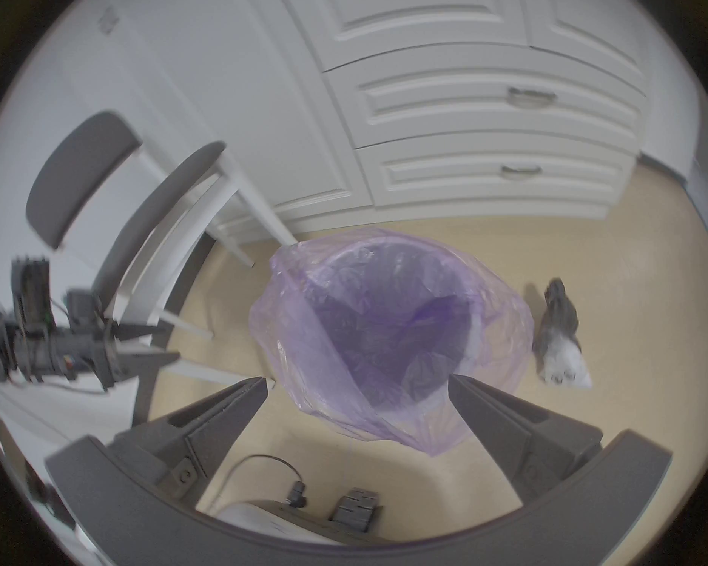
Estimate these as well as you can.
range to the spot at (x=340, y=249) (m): 0.282
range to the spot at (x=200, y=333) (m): 0.585
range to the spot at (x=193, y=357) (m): 0.610
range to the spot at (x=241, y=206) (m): 0.628
